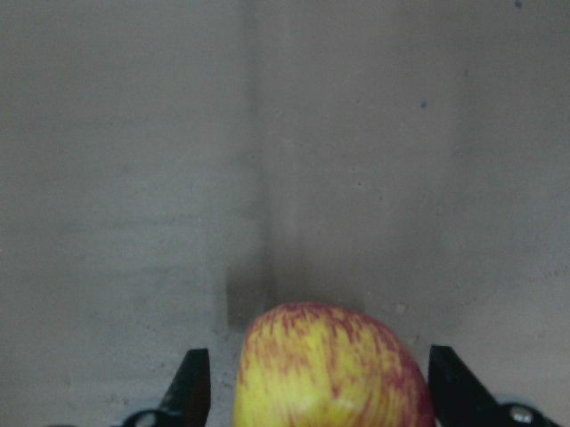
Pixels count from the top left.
Give the depth of the point at x=283, y=329 relative to the camera. I need it in millimetres. A rough figure will do. Use a full sentence. -> In this image, the depth of the point at x=283, y=329 is roughly 120 mm.
What's the camera depth reading for the point at x=139, y=88 in millimetres? A rough figure will do. Use a full sentence. -> In camera coordinates, the point at x=139, y=88 has a depth of 152 mm.
How far into the scene is the point at x=4, y=71, counting from the camera in millimetres? A rough figure will do. Use a full sentence. -> The distance between the camera and the point at x=4, y=71 comes out to 152 mm.
Find the distance between the point at x=244, y=317 and the camera. I need it in millimetres. A rough figure will do. Use a full sentence. -> In camera coordinates, the point at x=244, y=317 has a depth of 161 mm.
Tell me the distance from the camera to the point at x=38, y=194. I need it in millimetres. A rough figure will do. Use a full sentence. -> The estimated depth of the point at x=38, y=194 from the camera is 157 mm.
Report the depth value at the point at x=216, y=151. I need it in millimetres. A rough figure will do. Use a full sentence. -> The point at x=216, y=151 has a depth from the camera of 154 mm.
what's the real distance the point at x=283, y=329 to the point at x=29, y=388
I need it in millimetres. A rough figure will do. Use a full sentence. -> Measured in 3D, the distance from the point at x=283, y=329 to the point at x=29, y=388 is 116 mm.
The point at x=29, y=388 — depth in millimetres? A rough figure will do. Use a full sentence. -> The point at x=29, y=388 sits 164 mm from the camera.
